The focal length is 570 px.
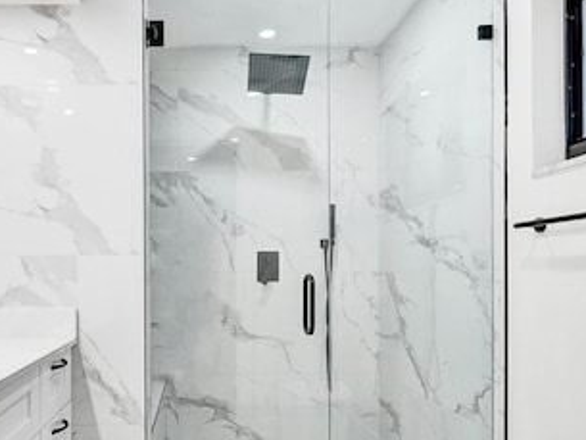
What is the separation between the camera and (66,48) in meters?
2.03

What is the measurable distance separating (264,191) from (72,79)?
87 cm

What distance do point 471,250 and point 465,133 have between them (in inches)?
18.3

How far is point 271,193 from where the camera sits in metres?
2.40

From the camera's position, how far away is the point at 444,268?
2478 mm

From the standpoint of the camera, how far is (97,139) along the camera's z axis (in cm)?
201

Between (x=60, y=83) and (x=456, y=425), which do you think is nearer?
(x=60, y=83)

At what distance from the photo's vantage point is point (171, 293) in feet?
7.39

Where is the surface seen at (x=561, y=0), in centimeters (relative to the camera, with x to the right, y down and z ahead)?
(88, -73, 222)

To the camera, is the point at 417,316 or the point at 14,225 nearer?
the point at 14,225

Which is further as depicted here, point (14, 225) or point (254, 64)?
point (254, 64)

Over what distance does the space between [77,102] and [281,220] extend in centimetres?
93

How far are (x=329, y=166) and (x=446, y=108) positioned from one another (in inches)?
20.6

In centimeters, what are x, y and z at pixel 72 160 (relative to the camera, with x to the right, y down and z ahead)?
(-81, -22, 199)

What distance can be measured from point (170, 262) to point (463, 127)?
1.29m

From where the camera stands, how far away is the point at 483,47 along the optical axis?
244cm

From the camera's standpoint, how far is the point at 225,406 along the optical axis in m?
2.31

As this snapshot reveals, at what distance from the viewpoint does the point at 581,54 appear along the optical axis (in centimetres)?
218

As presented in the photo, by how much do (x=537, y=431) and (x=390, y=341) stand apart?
66 cm

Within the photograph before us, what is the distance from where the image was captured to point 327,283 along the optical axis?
8.00 ft

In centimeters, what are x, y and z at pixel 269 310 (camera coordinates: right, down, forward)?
(-11, 38, 238)
